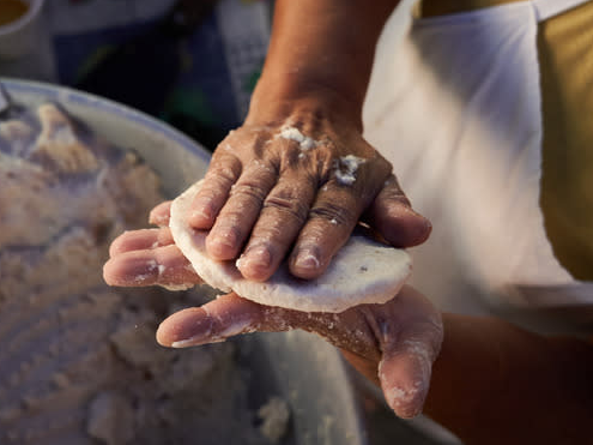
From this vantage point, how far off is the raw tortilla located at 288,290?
15.2 in.
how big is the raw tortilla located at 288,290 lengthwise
It's 4.7 in long.
